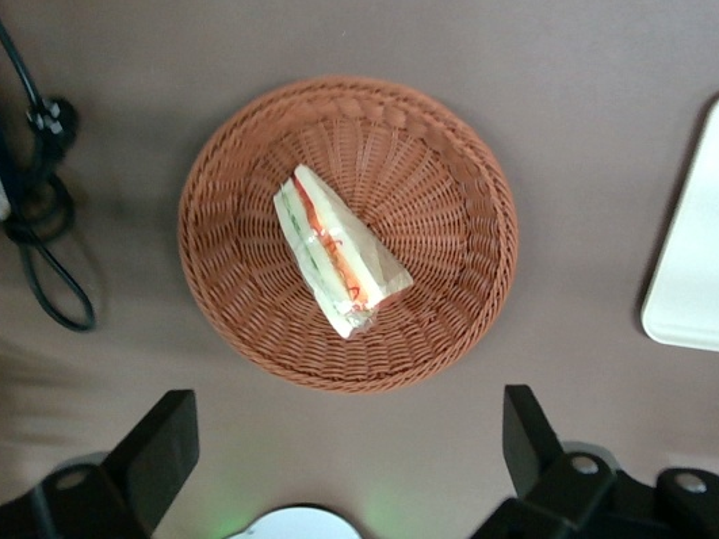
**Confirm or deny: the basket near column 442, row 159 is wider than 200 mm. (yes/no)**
yes

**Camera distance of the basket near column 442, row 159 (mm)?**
474

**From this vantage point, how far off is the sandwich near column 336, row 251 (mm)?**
417

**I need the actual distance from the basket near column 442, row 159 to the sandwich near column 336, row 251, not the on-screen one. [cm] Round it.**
13

